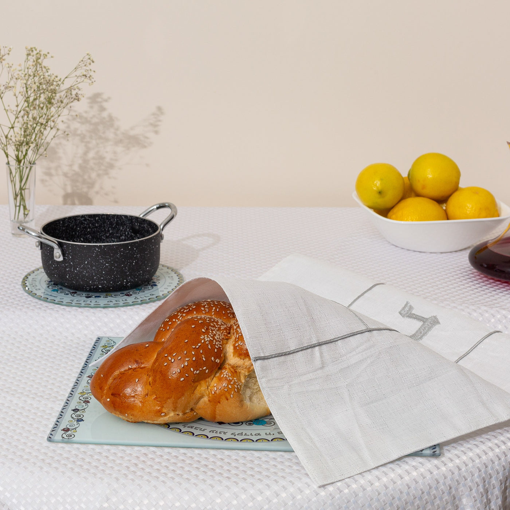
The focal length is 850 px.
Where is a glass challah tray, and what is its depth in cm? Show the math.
Pixel: (185, 434)
Edges: (62, 407), (436, 456)
Size in pixels = sqrt((436 - 62)^2 + (456 - 407)^2) = 377 px
True size: about 35.2 cm
Depth = focal length * true size / size in pixels = 850 * 35.2 / 377 = 79.4 cm
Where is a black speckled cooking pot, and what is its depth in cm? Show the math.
Pixel: (102, 249)
Edges: (40, 255), (160, 243)
Size in pixels = sqrt((160 - 40)^2 + (255 - 243)^2) = 121 px
True size: about 14.6 cm
Depth = focal length * true size / size in pixels = 850 * 14.6 / 121 = 102.6 cm
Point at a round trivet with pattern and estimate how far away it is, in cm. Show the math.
Pixel: (102, 299)
Edges: (26, 291), (183, 280)
Size in pixels = sqrt((183 - 26)^2 + (291 - 280)^2) = 157 px
True size: about 19.4 cm
Depth = focal length * true size / size in pixels = 850 * 19.4 / 157 = 105.0 cm
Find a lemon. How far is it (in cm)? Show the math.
Pixel: (417, 210)
Edges: (387, 213), (443, 210)
Size in pixels = sqrt((443 - 387)^2 + (213 - 210)^2) = 56 px
True size: about 8.1 cm
Depth = focal length * true size / size in pixels = 850 * 8.1 / 56 = 122.9 cm
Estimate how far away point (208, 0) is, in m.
1.707
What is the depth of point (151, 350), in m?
0.818
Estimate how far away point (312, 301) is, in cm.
84.0
